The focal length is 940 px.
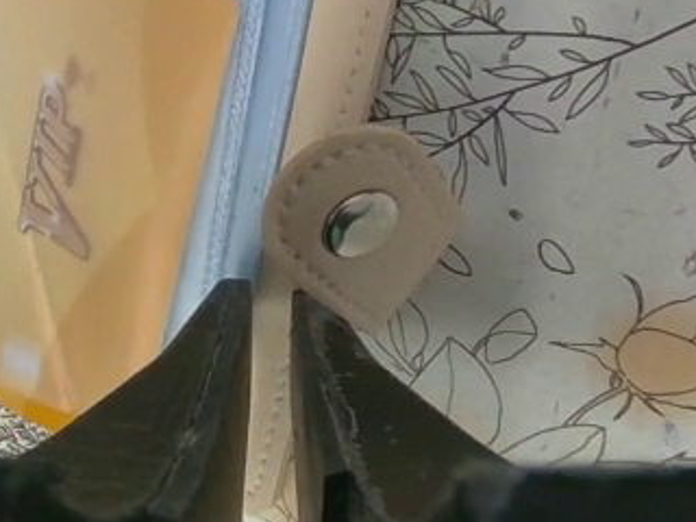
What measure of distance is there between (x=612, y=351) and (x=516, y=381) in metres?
0.015

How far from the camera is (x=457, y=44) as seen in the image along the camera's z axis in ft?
0.451

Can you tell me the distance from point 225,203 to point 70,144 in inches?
1.19

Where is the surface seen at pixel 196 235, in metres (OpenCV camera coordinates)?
(-0.025, -0.004, 0.152)

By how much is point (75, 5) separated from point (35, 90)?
17mm

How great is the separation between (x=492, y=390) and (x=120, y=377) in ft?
0.209

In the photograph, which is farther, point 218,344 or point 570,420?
point 570,420

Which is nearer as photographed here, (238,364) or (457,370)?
(238,364)

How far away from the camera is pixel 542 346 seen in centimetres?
14.3

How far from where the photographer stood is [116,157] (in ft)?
0.504

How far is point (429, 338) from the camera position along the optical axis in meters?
0.150

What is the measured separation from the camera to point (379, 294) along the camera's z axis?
0.147 metres

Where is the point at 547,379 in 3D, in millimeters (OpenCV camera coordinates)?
(29, 17, 144)

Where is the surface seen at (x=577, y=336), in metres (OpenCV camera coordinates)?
(0.033, 0.011, 0.141)

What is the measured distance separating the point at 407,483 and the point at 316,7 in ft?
0.277

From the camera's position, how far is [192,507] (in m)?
0.075

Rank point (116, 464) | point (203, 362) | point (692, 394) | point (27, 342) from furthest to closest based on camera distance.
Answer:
1. point (27, 342)
2. point (692, 394)
3. point (203, 362)
4. point (116, 464)

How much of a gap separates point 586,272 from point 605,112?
0.023m

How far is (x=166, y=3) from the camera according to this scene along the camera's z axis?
14.4 centimetres

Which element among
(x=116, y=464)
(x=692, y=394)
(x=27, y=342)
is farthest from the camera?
(x=27, y=342)

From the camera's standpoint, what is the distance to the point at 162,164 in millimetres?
151

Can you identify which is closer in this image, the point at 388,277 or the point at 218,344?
the point at 218,344

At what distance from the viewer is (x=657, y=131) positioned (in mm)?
130
